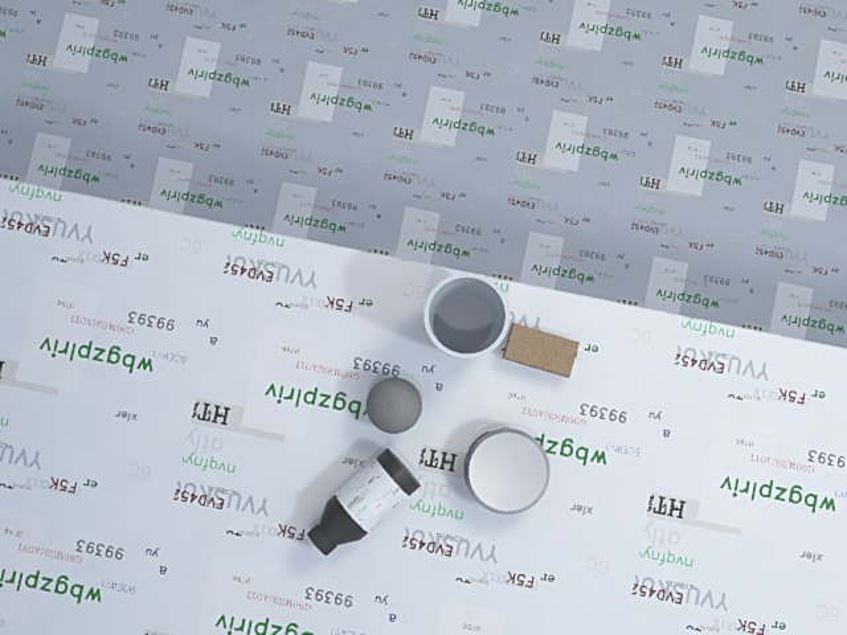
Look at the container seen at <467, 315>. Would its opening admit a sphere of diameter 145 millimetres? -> no
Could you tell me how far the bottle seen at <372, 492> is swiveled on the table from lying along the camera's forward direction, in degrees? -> 48
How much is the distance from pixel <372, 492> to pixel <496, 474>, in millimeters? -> 124
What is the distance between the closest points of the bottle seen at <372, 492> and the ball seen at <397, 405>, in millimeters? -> 15
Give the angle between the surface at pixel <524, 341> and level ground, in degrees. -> 0
